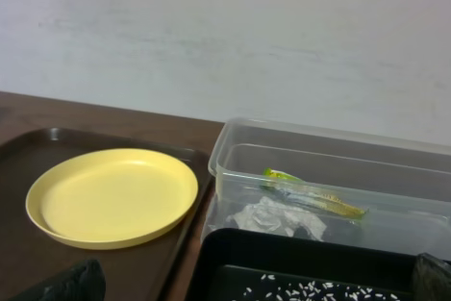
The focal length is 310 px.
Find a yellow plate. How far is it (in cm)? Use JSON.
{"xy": [113, 196], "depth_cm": 37.8}
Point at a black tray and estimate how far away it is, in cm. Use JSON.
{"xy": [244, 254], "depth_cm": 30.4}
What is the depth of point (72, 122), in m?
0.545
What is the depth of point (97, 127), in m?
0.540
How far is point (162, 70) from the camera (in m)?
0.575
